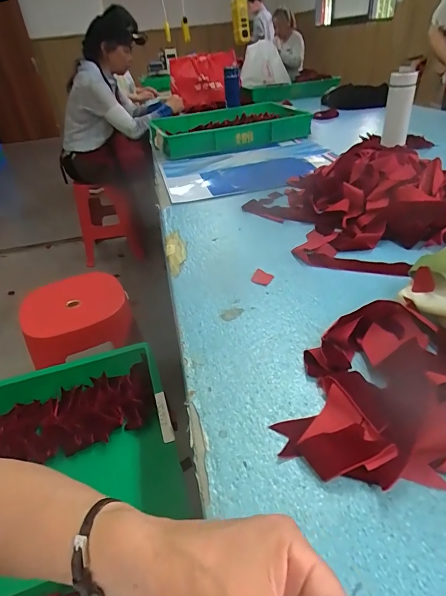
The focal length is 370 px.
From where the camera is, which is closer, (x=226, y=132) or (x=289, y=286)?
(x=289, y=286)

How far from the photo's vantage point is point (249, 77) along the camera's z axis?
6.547 feet

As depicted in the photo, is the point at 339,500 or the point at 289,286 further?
the point at 289,286

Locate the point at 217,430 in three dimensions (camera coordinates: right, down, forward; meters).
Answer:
(-0.006, 0.137, 0.382)

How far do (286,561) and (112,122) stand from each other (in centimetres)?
188.2

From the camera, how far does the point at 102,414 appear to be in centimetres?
67.5

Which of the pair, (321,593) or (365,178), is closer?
(321,593)

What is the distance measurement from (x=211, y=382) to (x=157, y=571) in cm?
25.4

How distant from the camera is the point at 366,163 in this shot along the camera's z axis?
2.505 feet

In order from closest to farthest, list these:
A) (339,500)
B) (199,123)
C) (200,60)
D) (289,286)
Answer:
(339,500), (289,286), (199,123), (200,60)

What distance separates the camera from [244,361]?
0.455 meters

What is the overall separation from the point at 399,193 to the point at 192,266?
1.279 ft

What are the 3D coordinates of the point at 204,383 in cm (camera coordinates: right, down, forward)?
(-2.2, 10.0, 43.5)

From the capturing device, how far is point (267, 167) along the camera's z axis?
1.141m

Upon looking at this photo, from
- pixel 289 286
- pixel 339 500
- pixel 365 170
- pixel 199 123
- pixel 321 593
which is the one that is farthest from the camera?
pixel 199 123

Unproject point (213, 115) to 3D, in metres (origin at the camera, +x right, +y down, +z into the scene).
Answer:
(-0.039, -0.718, 1.454)

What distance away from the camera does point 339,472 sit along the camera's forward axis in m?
0.321

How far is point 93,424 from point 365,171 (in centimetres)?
72.5

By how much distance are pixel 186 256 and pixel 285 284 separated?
210 millimetres

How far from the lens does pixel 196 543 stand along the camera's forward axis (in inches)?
7.45

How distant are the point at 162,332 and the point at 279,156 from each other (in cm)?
129.9

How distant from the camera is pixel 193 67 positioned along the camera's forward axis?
6.413 feet

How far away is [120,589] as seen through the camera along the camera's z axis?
0.199 meters
